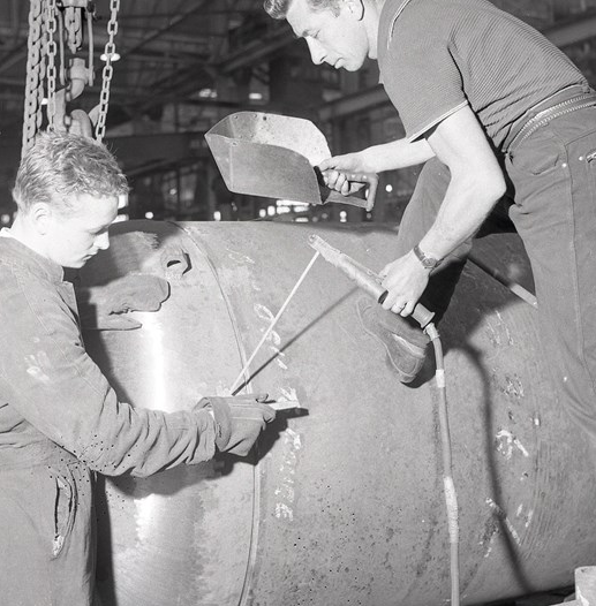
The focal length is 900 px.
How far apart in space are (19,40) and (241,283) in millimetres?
12873

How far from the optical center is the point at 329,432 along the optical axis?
7.85 feet

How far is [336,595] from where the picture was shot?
246 cm

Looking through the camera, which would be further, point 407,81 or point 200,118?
point 200,118

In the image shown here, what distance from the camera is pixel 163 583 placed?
7.49 ft

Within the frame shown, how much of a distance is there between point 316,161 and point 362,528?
3.66 feet

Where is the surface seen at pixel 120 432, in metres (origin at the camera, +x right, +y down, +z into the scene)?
(-0.41, 0.30, 2.08)

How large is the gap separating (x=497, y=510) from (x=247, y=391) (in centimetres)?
86

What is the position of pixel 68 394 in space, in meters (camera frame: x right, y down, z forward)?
(-0.52, 0.21, 2.05)

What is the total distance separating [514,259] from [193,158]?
10425 millimetres

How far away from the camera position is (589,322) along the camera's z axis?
2051 mm

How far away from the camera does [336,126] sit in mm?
12833

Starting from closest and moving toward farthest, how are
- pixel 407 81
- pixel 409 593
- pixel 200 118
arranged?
pixel 407 81 → pixel 409 593 → pixel 200 118

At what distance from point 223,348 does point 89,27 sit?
51.4 inches

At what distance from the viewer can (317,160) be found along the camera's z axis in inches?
110

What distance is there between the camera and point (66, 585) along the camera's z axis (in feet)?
7.03

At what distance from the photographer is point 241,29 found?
550 inches

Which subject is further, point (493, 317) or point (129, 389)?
point (493, 317)

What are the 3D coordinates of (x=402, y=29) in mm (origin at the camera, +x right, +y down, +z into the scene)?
(248, -648, 2117)

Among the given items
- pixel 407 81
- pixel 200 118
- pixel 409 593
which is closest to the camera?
pixel 407 81

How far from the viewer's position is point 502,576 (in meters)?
2.72

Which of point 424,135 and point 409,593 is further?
point 409,593

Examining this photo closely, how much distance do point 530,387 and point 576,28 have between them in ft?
22.6
